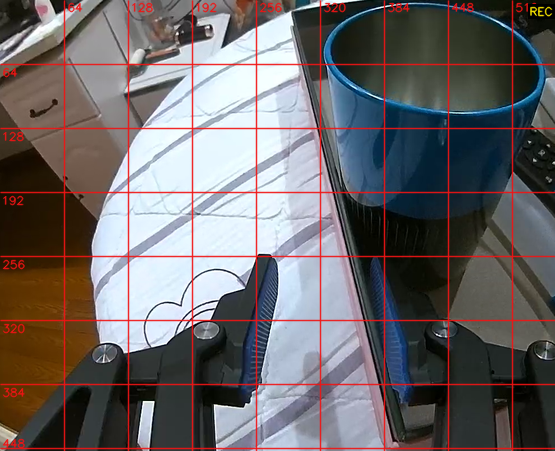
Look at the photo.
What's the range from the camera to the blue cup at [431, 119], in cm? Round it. roughly 7 cm
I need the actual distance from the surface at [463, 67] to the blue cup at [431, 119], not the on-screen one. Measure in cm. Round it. roughly 5 cm
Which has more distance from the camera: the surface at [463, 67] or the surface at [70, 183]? the surface at [70, 183]
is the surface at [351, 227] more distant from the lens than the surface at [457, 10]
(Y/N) Y
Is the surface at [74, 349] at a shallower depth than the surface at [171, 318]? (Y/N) N
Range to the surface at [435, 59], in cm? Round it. roughly 10 cm
